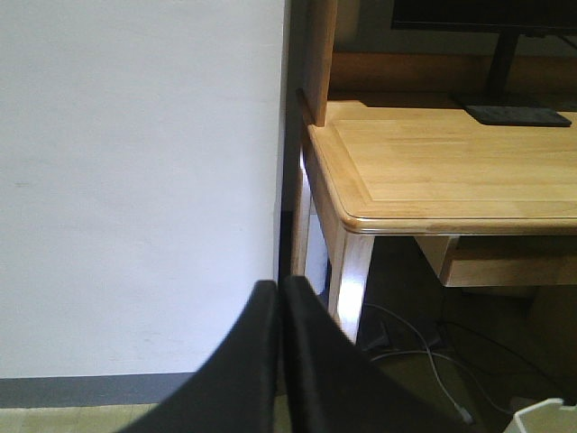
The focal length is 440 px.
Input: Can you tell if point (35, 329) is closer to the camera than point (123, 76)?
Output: no
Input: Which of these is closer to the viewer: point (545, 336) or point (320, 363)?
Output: point (320, 363)
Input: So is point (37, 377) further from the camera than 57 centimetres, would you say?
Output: yes
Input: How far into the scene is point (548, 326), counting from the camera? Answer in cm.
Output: 136
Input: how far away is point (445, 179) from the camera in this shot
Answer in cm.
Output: 62
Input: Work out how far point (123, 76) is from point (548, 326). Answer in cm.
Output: 137
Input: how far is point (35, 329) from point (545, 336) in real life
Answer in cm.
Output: 140
